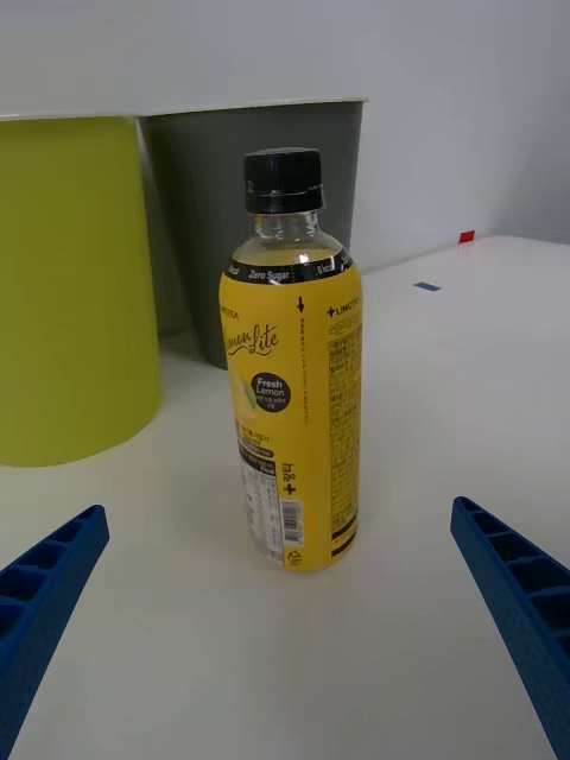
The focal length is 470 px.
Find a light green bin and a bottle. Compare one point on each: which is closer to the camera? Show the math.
Light green bin: at (71, 284), depth ≈ 29.3 cm
Bottle: at (295, 381), depth ≈ 19.3 cm
Comparison: 19.3 < 29.3
Closer to the camera: bottle
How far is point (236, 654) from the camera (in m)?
0.21
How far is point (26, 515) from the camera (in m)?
0.30
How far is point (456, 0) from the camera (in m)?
0.61
